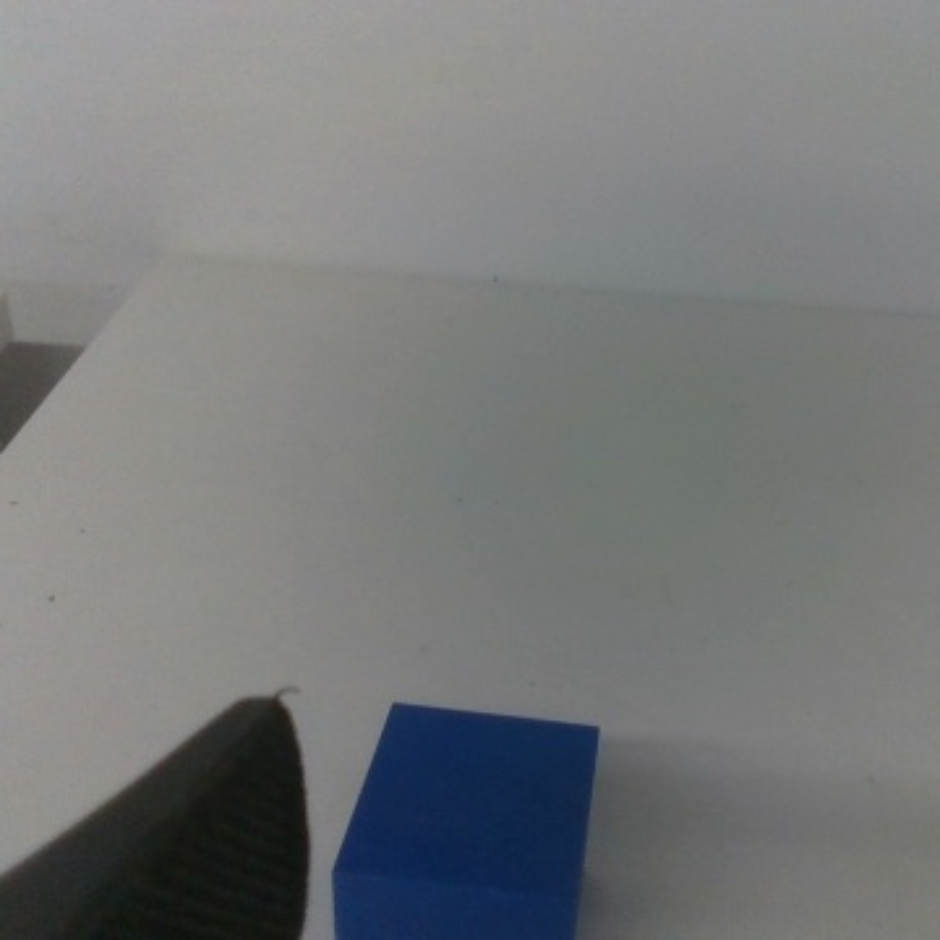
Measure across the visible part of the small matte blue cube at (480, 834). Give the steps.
Real span ~ 5.0 cm
Edge pixels: (352, 819), (583, 847)
Apparent span = sqrt((583 - 352)**2 + (847 - 819)**2) = 233 px
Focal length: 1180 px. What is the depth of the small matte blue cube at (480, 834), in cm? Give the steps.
Distance = focal length * real span / apparent span = 1180 * 5.0 / 233 = 25.3 cm
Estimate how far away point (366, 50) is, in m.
0.561
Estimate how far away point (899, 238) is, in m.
0.609
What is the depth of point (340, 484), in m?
0.453
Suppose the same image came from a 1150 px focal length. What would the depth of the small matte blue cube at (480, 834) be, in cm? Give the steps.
Distance = focal length * real span / apparent span = 1150 * 5.0 / 233 = 24.7 cm
